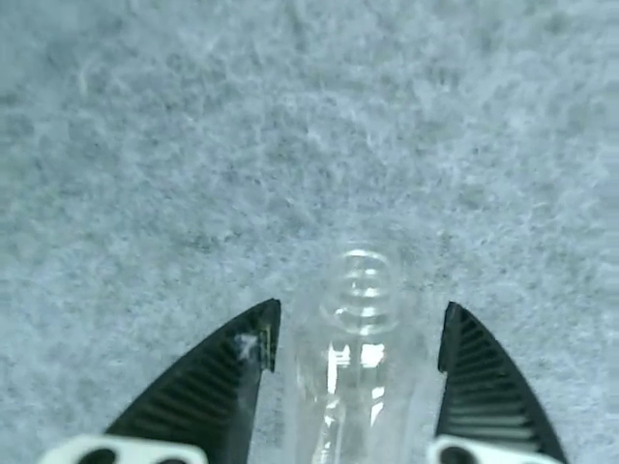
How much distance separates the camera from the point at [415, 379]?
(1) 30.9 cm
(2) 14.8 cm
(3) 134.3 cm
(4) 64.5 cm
2
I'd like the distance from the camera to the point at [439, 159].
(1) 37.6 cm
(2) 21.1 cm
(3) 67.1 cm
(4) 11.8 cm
4
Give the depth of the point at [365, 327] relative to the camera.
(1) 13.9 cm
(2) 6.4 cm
1
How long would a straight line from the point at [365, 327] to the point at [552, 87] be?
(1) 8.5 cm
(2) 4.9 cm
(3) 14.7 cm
1
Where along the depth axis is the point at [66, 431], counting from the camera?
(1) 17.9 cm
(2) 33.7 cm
1
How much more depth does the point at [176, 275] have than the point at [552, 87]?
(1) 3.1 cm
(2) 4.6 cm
1
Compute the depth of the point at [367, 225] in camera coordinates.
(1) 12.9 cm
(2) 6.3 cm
1
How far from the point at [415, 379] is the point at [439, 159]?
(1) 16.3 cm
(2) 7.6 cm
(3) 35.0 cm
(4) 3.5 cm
2
